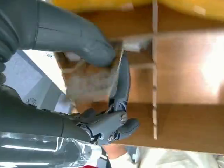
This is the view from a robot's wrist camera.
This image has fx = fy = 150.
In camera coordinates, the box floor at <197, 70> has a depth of 17 centimeters.
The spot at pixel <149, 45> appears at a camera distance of 14 centimeters.
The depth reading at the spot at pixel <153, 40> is 13 centimeters.
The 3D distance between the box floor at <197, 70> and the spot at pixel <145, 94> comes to 7 centimeters.
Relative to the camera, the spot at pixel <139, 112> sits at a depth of 21 centimeters.
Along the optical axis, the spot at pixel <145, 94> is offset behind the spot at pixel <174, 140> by 3 centimeters.
